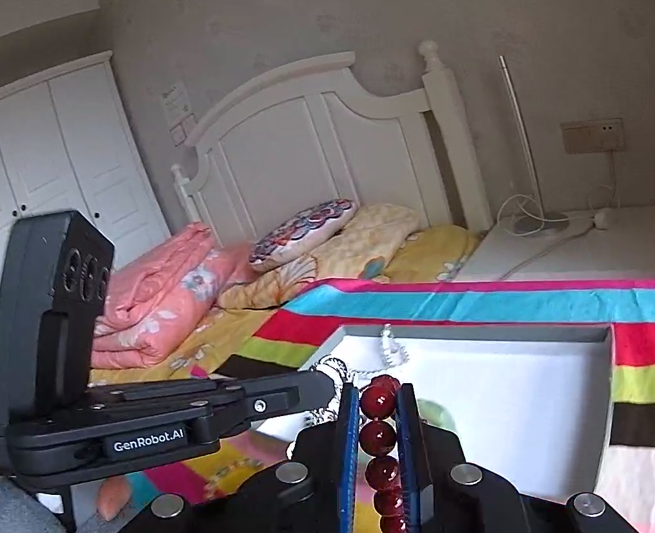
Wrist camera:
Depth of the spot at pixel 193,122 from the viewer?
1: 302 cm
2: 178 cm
2
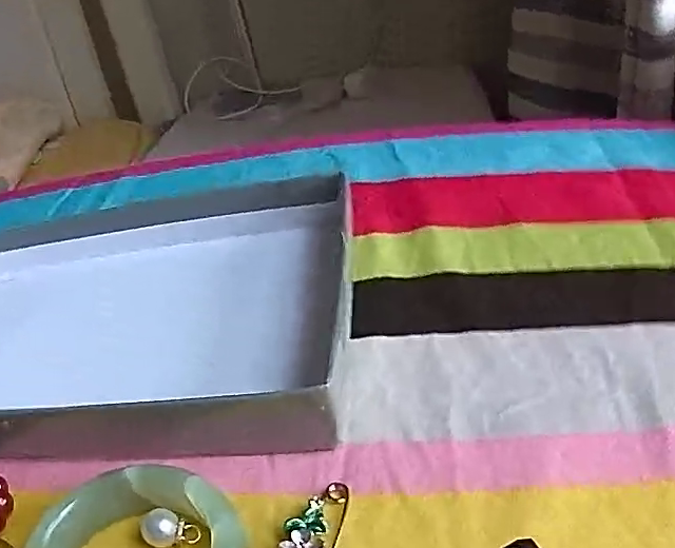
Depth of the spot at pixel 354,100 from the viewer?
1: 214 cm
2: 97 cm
2
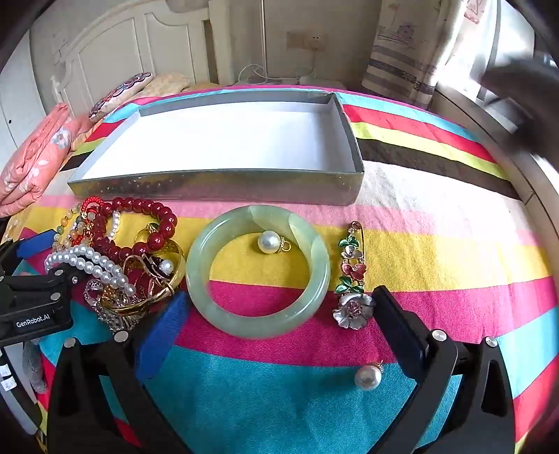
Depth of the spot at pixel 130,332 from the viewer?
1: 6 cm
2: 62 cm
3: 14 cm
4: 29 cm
1
